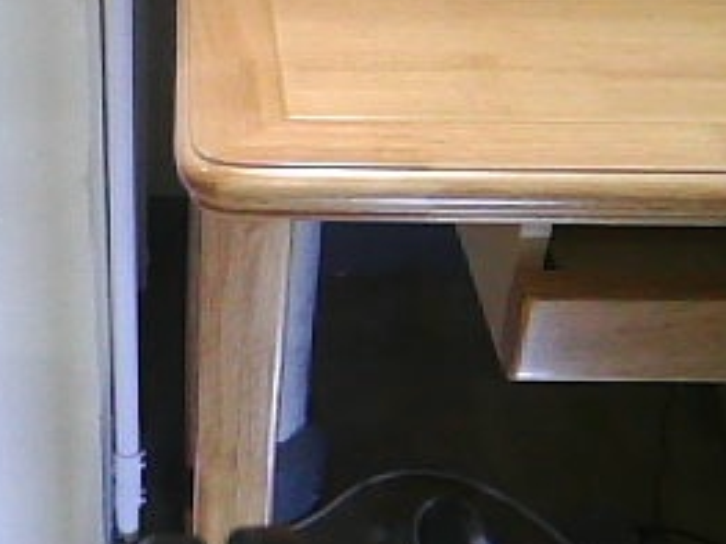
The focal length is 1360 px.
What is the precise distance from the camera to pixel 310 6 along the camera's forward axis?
673 mm

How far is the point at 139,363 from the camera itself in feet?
3.62

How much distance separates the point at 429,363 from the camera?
5.466ft

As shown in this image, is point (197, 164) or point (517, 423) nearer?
point (197, 164)

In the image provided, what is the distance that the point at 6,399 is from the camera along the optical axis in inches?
37.73

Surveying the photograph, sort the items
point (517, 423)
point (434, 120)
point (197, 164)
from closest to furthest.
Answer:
point (197, 164) → point (434, 120) → point (517, 423)

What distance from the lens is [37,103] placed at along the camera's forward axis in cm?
83.2

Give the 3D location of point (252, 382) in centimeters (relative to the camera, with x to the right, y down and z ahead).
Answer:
(-5.0, 5.0, 61.8)

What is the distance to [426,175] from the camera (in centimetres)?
54.8

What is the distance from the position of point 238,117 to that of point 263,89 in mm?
29

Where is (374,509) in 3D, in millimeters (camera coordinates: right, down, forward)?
(11, 251, 1447)

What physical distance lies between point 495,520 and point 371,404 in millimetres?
220

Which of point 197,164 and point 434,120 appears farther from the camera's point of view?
point 434,120

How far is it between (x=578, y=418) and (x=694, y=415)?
0.13 meters

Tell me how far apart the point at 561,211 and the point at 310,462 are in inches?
35.13

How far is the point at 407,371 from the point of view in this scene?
1.65 metres

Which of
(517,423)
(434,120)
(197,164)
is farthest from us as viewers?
(517,423)

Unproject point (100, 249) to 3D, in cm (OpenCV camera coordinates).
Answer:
(-17.6, -1.5, 90.5)

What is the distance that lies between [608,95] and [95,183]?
384 millimetres

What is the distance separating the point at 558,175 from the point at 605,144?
3.3 cm

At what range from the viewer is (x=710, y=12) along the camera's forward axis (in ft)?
2.28

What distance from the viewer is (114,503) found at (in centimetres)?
112.0
